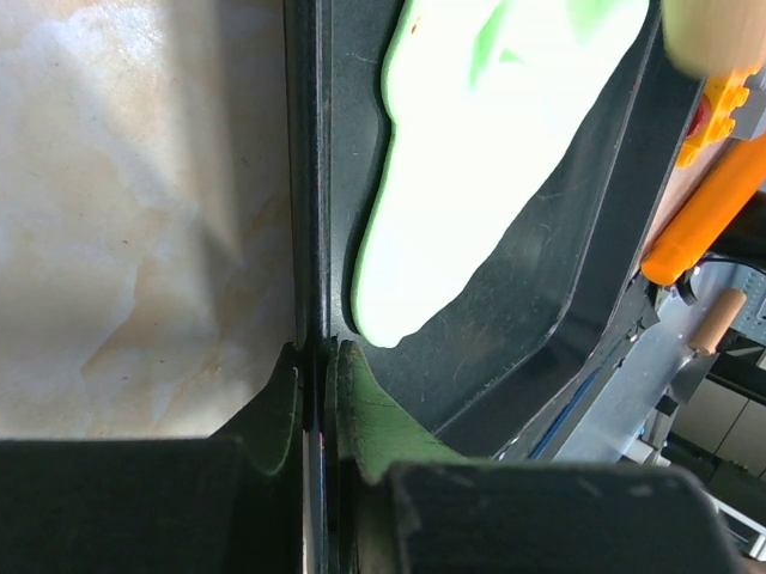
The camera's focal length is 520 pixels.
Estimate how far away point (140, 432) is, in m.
0.132
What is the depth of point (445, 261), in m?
0.187
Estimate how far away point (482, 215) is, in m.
0.190
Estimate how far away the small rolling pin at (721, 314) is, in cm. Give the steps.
True size ≈ 10.5 cm
Edge pixels: (698, 353), (736, 290)
Size in pixels = √((736 − 698)² + (353 − 290)²) = 74 px
Depth = focal length × true size ÷ size in pixels = 520 × 10.5 ÷ 74 = 73.8 cm
